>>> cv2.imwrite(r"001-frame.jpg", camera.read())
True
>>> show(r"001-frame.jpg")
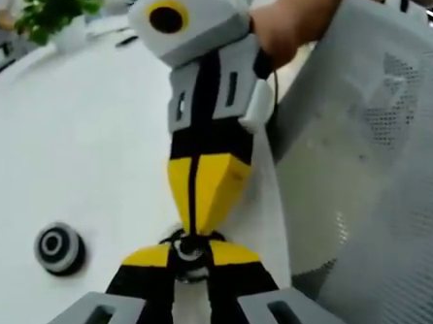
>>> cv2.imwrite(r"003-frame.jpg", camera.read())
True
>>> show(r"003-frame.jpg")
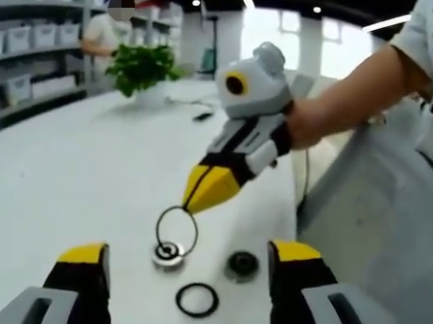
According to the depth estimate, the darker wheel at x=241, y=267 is 221 mm from the camera.
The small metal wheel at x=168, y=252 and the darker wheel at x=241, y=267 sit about 90 mm from each other.
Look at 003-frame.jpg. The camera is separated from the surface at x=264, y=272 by 236 mm.
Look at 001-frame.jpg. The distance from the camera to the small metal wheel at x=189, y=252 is 125 mm.
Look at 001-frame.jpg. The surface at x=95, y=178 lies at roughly 178 mm from the camera.
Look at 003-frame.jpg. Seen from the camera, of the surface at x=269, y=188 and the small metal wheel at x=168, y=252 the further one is the surface at x=269, y=188.
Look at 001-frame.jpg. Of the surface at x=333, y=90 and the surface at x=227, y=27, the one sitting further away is the surface at x=333, y=90.
